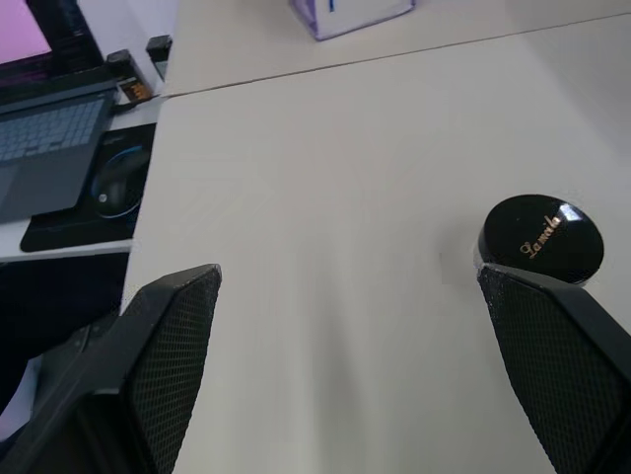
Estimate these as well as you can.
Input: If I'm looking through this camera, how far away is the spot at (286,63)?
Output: about 35.5 cm
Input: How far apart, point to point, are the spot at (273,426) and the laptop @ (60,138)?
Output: about 58.6 cm
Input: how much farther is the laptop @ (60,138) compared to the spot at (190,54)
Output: about 18.2 cm
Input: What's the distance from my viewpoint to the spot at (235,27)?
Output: about 41.2 cm
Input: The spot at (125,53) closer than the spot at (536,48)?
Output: no
